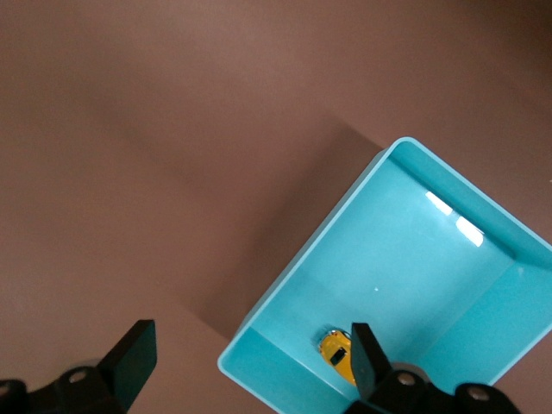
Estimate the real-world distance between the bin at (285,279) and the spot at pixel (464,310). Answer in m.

0.249 metres

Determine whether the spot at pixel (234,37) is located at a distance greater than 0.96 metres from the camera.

no

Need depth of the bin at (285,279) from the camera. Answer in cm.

31.7 centimetres

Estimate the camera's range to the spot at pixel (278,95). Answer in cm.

40.1 centimetres

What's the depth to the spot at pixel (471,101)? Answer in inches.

15.0 inches

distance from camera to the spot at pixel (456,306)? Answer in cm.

41.3 centimetres

